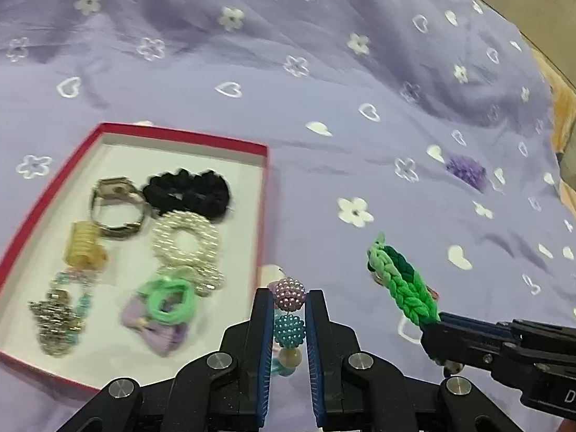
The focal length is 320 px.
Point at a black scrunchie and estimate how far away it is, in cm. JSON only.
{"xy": [202, 193], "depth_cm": 30.8}
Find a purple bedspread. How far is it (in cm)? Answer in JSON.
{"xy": [48, 8], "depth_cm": 31.2}
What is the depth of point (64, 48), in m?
0.350
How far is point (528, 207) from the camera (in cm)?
59.1
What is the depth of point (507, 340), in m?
0.132
